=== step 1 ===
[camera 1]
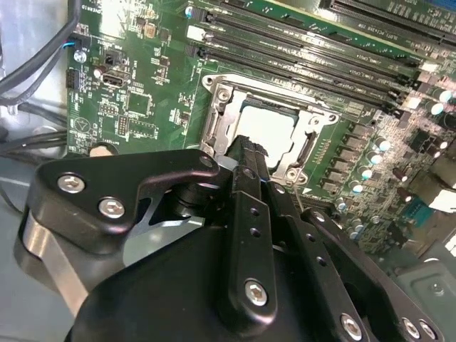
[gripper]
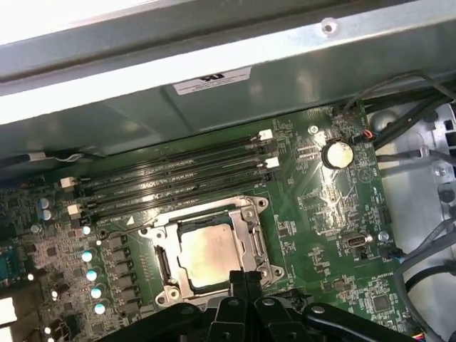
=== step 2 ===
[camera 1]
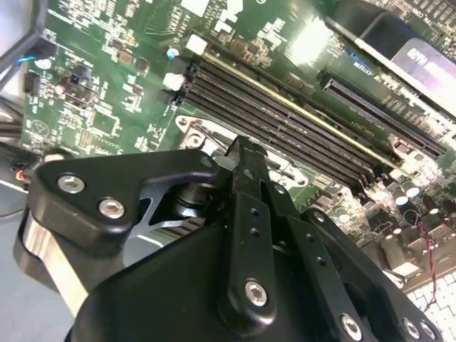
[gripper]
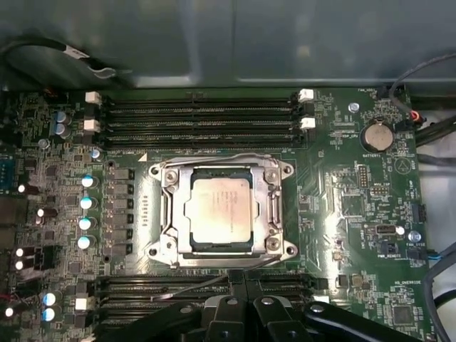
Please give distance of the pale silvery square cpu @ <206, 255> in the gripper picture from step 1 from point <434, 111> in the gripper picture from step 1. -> 21.9cm or so.
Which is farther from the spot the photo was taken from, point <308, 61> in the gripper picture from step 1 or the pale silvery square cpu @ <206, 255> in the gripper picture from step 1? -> The pale silvery square cpu @ <206, 255> in the gripper picture from step 1 is farther.
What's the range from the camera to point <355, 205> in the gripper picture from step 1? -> Estimated at 22.2cm.
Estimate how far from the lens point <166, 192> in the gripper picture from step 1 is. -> Estimated at 21.9cm.
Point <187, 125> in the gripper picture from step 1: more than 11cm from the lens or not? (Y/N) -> Y.
